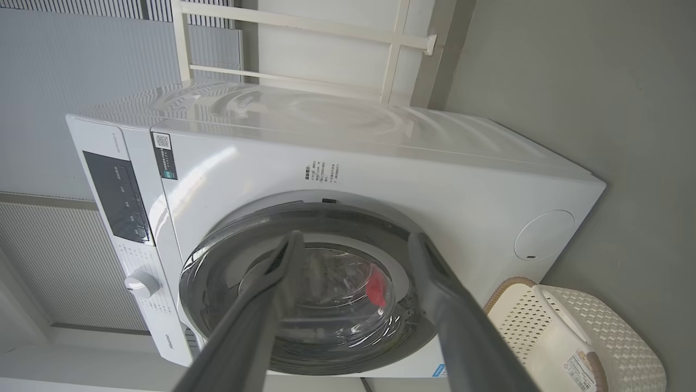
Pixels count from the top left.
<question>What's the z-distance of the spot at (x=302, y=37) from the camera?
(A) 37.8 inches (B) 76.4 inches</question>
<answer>(A)</answer>
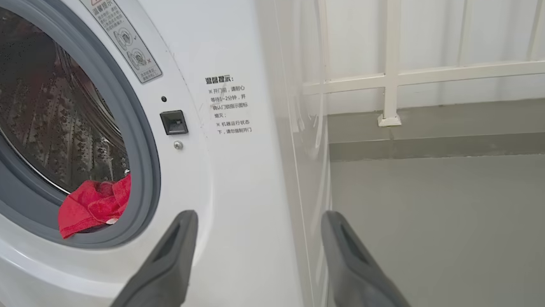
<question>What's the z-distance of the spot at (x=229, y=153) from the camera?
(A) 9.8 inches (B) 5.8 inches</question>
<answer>(A)</answer>
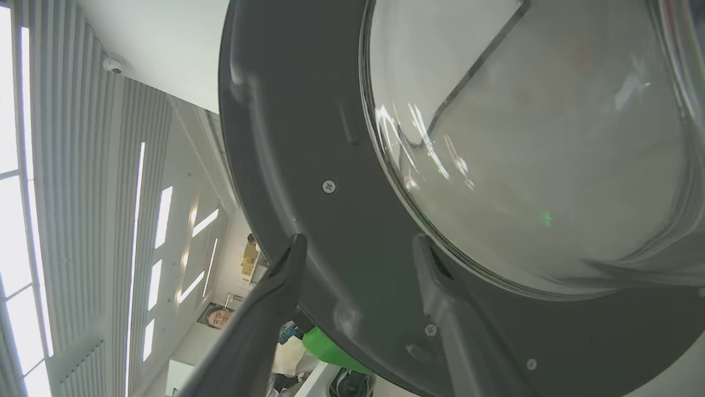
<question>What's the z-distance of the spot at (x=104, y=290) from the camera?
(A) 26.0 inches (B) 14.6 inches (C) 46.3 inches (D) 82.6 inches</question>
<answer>(D)</answer>
